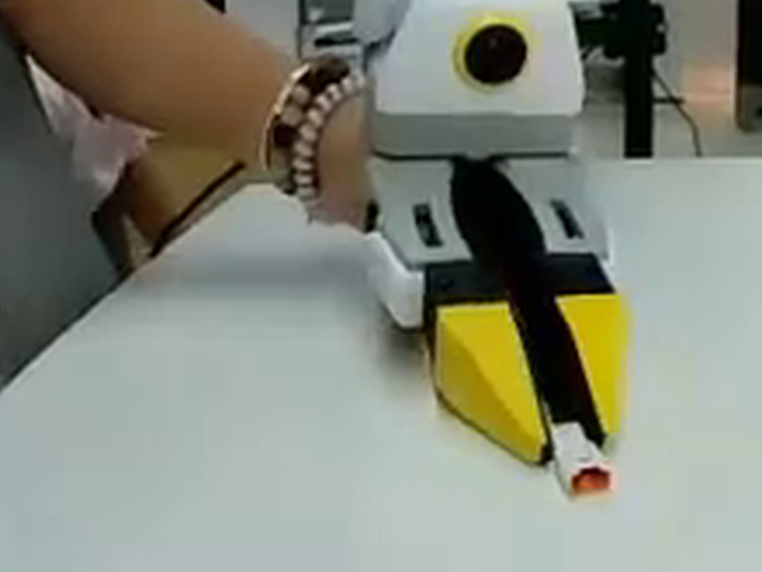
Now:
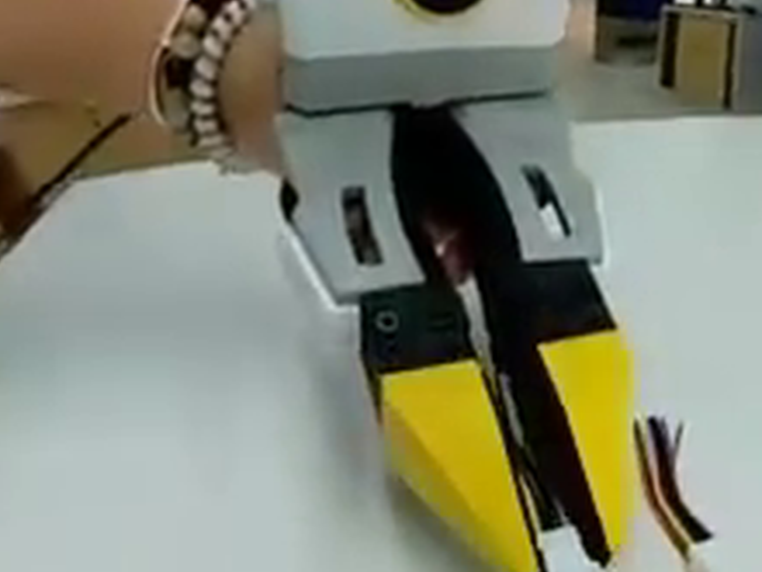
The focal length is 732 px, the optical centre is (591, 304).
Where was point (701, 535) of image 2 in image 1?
out of view
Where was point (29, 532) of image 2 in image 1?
[225, 422]
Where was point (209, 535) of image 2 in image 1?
[409, 428]
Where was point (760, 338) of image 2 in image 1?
out of view
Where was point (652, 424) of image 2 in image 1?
out of view
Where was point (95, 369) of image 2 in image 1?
[288, 314]
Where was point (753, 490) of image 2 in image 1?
out of view
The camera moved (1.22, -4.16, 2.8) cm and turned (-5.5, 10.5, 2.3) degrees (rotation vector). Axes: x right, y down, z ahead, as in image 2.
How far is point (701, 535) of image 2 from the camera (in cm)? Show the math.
Match in image 1: out of view, so can't triangulate
Depth ≈ 18.0 cm
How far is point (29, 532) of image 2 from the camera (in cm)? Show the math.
Match in image 1: (225, 422)
Lens distortion: too large to triangulate
Depth ≈ 15.5 cm
